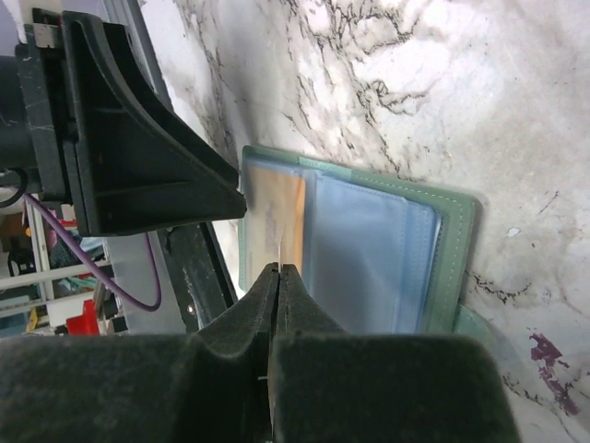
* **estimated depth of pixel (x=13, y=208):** 195.9 cm
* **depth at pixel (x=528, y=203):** 11.3 cm
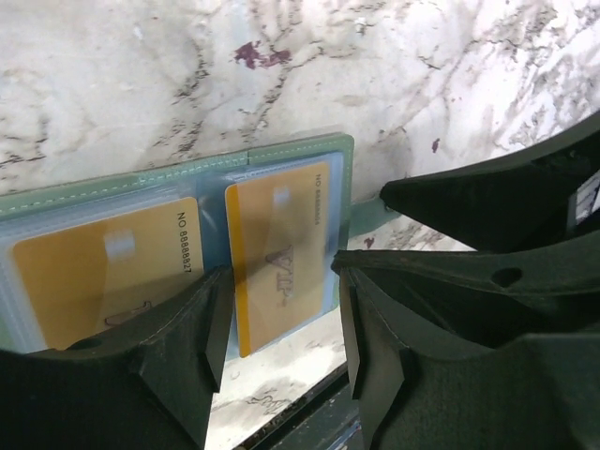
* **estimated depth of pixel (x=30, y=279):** 10.8 cm
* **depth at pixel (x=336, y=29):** 15.8 cm
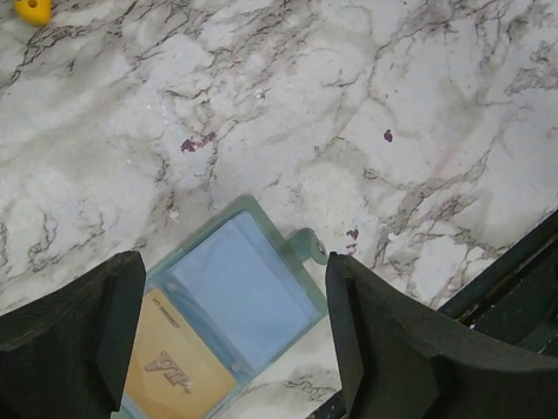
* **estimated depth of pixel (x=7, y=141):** 26.3 cm
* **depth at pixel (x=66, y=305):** 9.4 cm
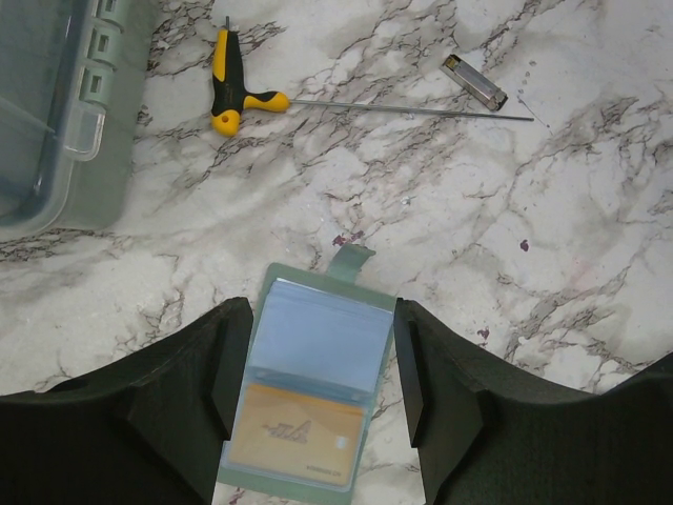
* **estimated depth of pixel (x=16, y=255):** 28.4 cm
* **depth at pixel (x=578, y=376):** 33.6 cm
